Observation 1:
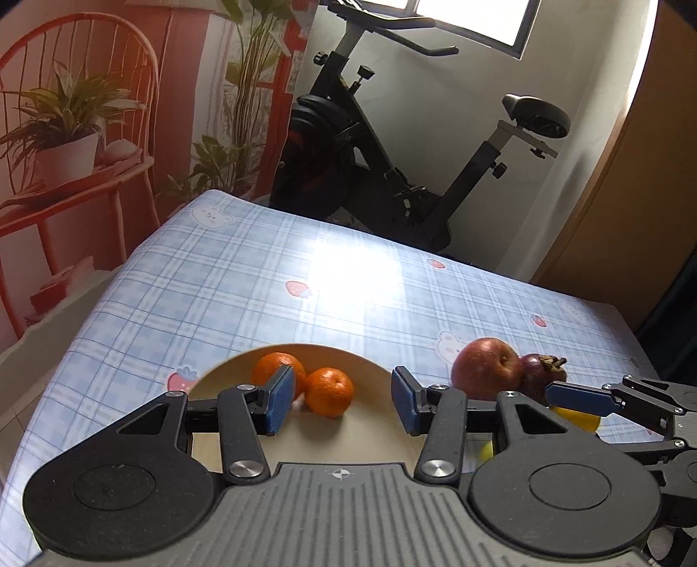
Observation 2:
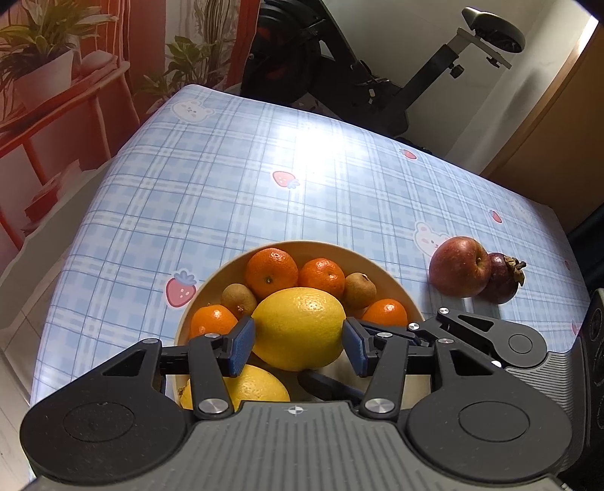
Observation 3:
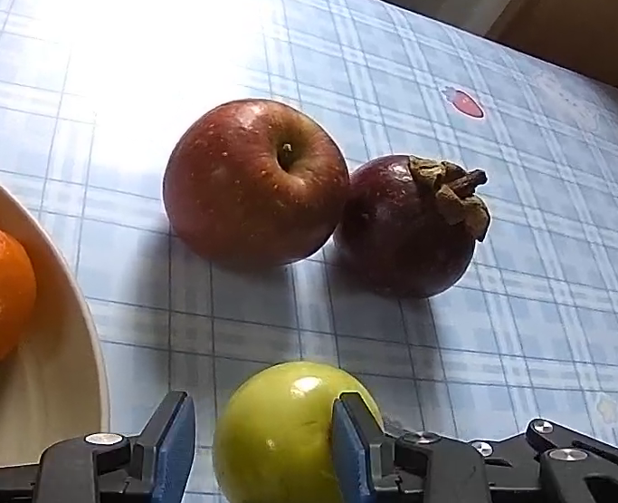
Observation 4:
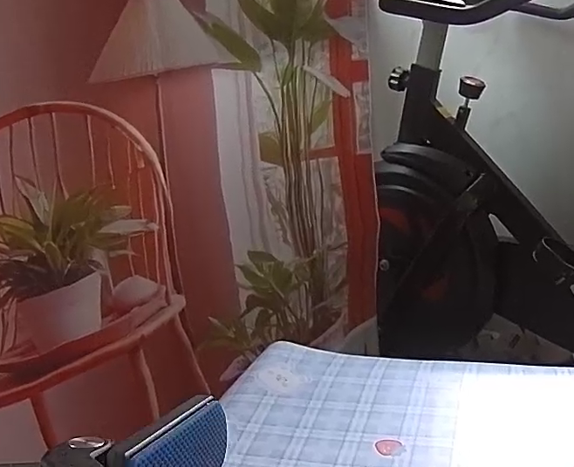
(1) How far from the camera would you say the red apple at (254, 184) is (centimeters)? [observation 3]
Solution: About 22.3 cm.
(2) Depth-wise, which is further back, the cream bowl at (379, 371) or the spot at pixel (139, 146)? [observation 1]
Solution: The spot at pixel (139, 146).
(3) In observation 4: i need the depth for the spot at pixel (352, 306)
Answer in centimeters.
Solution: About 140.3 cm.
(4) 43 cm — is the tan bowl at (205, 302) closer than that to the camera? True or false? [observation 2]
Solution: True.
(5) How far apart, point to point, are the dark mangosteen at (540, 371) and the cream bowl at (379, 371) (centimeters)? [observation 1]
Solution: About 16.3 cm.
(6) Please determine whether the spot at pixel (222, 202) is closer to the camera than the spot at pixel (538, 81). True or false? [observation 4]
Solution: True.
